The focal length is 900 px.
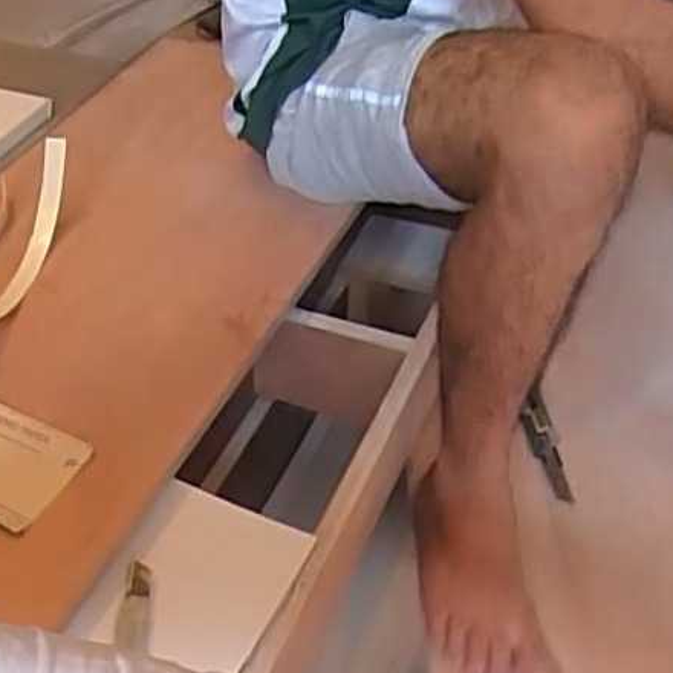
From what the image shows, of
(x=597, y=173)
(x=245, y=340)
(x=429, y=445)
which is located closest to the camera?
(x=597, y=173)

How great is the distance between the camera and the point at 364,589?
119.0 cm

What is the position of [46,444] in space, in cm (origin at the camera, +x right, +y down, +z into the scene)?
(-24.3, 9.0, 72.2)

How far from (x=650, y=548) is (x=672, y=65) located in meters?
0.47

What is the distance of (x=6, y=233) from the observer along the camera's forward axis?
96.7cm

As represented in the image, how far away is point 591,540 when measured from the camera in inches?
37.45

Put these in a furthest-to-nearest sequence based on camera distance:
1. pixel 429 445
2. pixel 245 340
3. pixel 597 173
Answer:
pixel 429 445 → pixel 245 340 → pixel 597 173

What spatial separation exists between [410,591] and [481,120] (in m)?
0.70

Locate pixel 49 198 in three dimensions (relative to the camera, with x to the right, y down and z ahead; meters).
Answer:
(-0.285, -0.137, 0.873)

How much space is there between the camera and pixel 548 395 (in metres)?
1.06

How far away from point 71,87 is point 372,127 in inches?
25.31

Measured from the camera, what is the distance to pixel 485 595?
83.1cm

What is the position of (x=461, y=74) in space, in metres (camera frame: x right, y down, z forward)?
(0.081, -0.181, 0.680)

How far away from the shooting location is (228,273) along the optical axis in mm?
921

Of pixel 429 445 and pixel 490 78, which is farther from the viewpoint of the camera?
pixel 429 445

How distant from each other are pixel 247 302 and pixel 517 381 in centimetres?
27.6

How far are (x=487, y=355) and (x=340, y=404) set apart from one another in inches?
11.17

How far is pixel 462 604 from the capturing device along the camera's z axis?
0.83 m

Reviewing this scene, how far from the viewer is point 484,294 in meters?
0.67

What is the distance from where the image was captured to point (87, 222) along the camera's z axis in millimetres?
1032

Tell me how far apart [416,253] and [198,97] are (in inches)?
13.86

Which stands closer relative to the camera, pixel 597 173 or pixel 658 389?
pixel 597 173
